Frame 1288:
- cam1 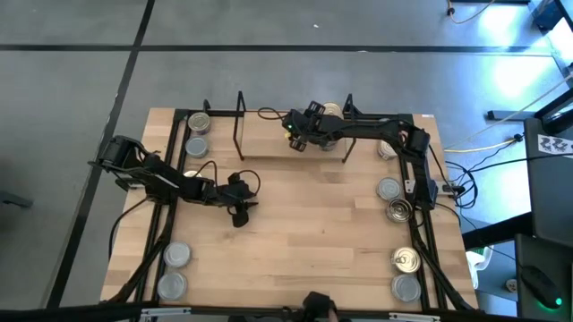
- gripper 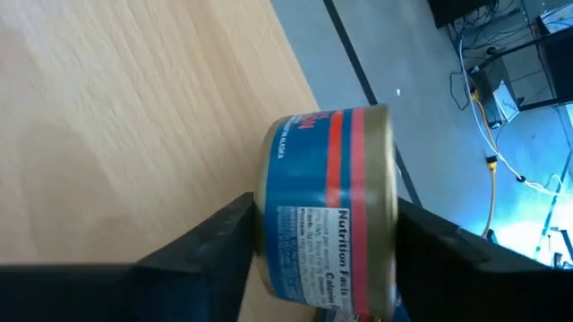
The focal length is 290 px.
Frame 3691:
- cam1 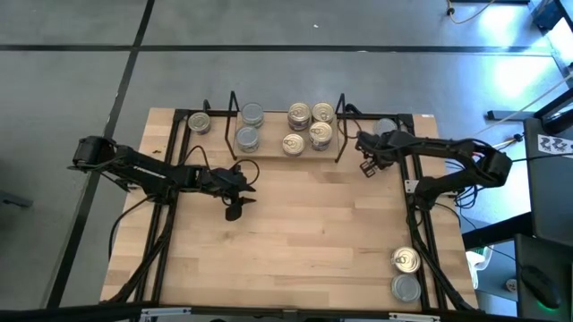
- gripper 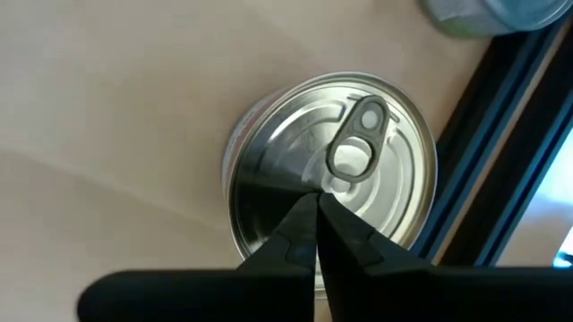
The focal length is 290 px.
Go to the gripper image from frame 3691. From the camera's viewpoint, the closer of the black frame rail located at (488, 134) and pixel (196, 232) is pixel (196, 232).
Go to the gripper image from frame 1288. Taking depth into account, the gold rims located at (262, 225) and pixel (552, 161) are 392.3 centimetres apart.
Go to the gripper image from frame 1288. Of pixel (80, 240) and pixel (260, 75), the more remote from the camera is pixel (260, 75).
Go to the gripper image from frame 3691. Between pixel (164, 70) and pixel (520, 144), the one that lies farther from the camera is pixel (520, 144).
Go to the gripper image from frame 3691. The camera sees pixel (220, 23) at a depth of 11.3 centimetres.
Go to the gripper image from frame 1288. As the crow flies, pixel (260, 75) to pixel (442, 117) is 201.0 centimetres.
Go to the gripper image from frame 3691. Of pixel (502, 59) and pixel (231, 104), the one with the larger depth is pixel (502, 59).
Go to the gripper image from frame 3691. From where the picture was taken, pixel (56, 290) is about 11.6 centimetres away.
